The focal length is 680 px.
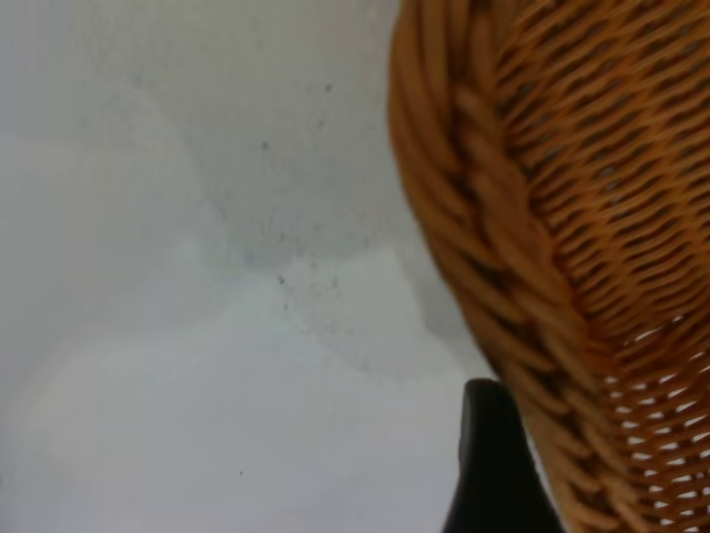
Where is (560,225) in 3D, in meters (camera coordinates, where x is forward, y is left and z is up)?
(0.185, -0.054, 0.013)

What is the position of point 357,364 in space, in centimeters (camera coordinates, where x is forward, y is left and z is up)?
(23.8, 0.2, -3.2)

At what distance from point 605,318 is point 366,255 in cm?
7.5

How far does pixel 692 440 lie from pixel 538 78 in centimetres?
11.8

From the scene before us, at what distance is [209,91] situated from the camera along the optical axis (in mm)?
186

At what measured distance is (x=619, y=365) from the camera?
20.6cm

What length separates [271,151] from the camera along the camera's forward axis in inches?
7.77

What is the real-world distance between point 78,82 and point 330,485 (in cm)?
16.6

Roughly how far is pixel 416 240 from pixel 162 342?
0.088m

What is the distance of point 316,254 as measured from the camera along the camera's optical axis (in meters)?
0.215

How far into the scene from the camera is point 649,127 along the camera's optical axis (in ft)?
0.579

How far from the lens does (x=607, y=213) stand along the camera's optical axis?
185 mm

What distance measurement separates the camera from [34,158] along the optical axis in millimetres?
185

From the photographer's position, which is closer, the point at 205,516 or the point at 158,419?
the point at 158,419

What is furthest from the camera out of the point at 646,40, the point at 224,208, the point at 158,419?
the point at 158,419

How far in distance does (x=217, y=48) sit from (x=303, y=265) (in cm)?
7.0

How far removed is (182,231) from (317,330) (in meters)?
0.056

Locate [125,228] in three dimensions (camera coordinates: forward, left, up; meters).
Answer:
(0.198, 0.069, 0.014)

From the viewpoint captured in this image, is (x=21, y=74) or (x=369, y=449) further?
(x=369, y=449)

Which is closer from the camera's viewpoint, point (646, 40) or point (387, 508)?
point (646, 40)

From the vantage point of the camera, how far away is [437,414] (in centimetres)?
25.5

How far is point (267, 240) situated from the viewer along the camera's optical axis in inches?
8.25

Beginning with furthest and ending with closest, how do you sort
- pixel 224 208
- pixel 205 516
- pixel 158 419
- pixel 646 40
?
pixel 205 516 > pixel 158 419 > pixel 224 208 > pixel 646 40
